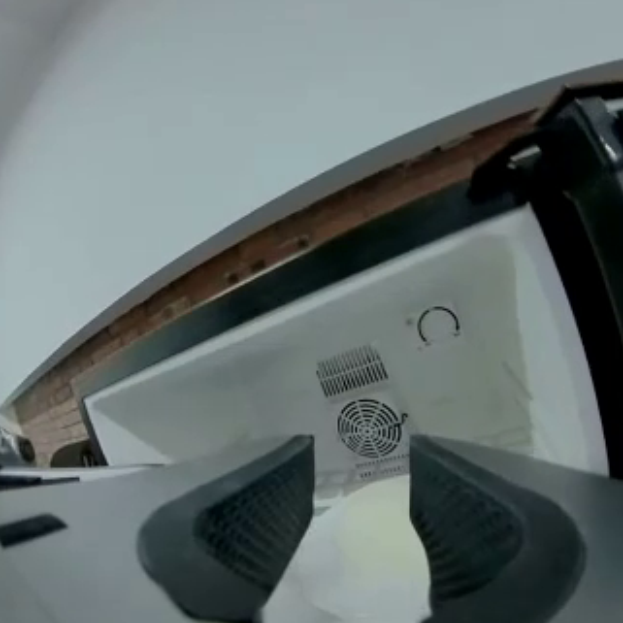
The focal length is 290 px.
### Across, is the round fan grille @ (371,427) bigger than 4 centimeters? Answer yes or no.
yes

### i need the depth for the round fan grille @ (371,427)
about 0.339 meters

